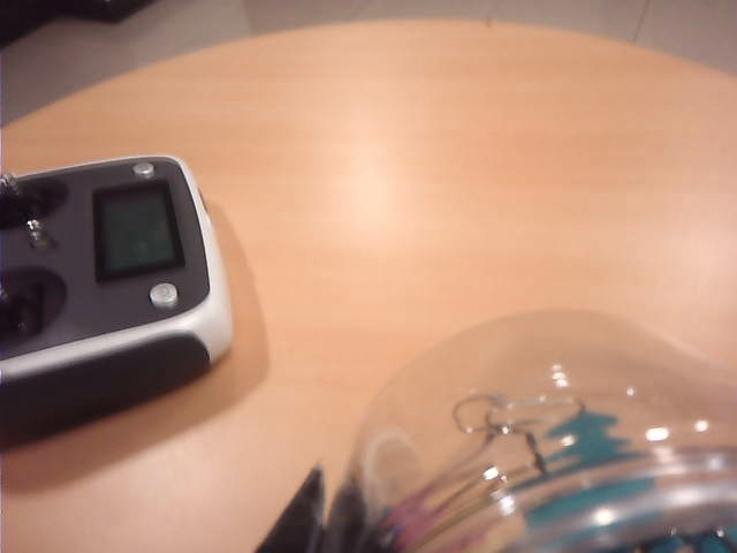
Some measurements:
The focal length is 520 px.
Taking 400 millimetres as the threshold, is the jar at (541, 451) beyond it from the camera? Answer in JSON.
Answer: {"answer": false}
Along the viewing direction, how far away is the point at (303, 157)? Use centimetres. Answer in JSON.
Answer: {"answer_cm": 42}
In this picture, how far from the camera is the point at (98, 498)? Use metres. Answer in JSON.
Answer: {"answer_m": 0.25}
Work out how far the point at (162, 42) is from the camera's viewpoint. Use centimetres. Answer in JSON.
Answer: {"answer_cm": 253}
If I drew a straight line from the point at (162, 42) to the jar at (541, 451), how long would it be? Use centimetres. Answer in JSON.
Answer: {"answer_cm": 282}
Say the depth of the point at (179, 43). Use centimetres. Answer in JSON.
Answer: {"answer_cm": 251}
